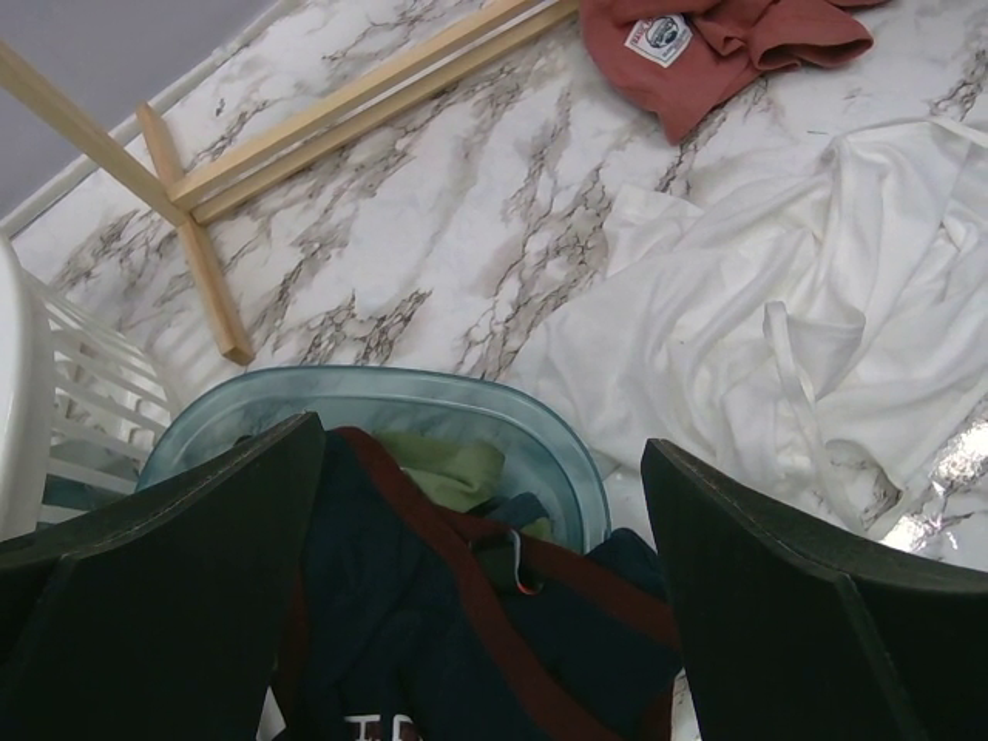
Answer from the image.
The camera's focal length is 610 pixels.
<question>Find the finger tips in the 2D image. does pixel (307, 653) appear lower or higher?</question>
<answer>In the 2D image, pixel (307, 653) appears lower than the finger tips.</answer>
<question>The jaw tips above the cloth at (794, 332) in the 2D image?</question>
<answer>No.</answer>
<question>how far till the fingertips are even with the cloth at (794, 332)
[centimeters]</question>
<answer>Something like 14.1 centimeters.</answer>
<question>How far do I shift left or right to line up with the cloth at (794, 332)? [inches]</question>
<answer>Probably 6.4 inches to the right.</answer>
